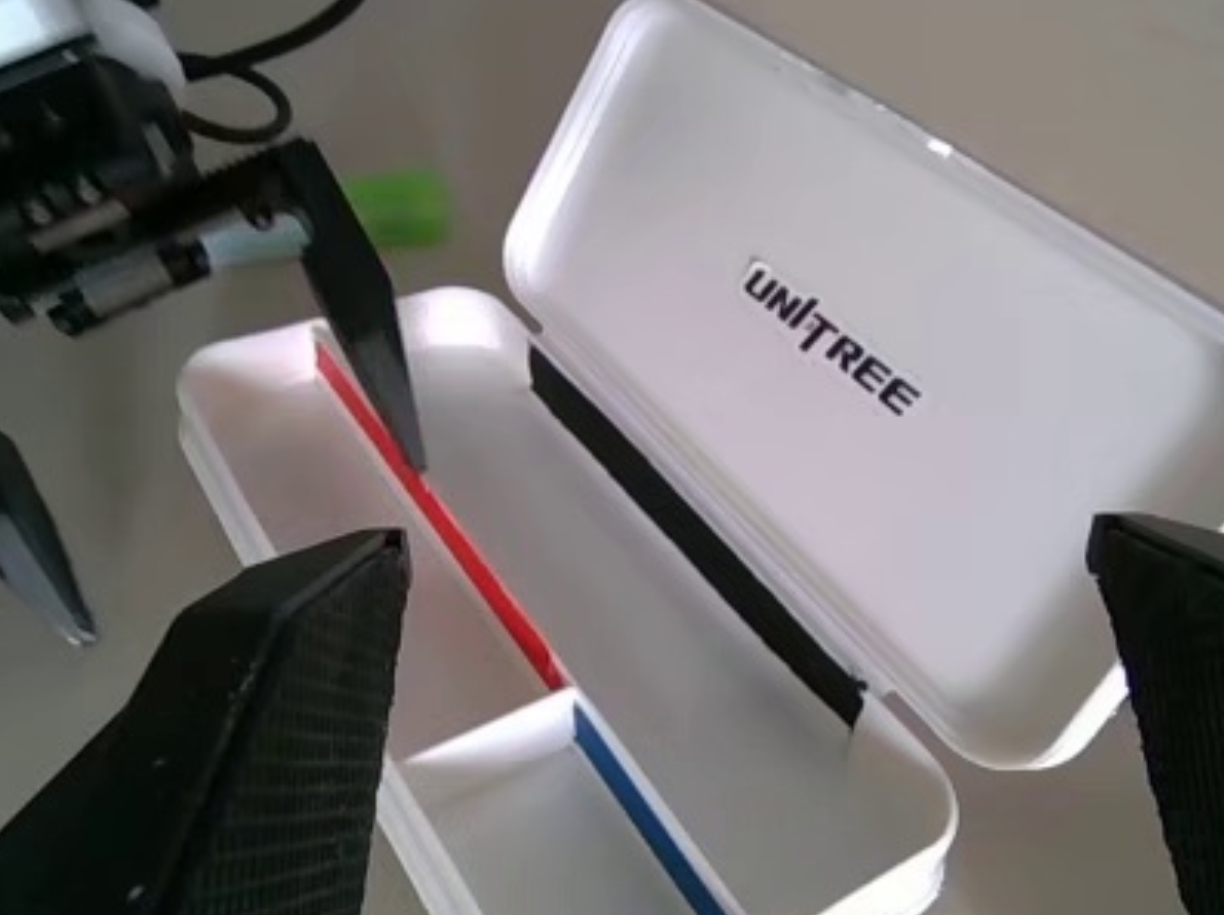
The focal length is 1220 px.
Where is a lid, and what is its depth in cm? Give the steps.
Pixel: (883, 365)
Edges: (747, 559), (1000, 179)
Size in pixels = √((1000 − 747)² + (559 − 179)²) = 457 px
Actual size ≈ 9.2 cm
Distance from the camera = focal length × actual size / size in pixels = 1220 × 9.2 / 457 = 24.6 cm
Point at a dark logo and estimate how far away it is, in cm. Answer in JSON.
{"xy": [821, 340], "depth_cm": 26.0}
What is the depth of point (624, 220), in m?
0.299
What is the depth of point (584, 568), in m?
0.291
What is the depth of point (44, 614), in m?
0.249
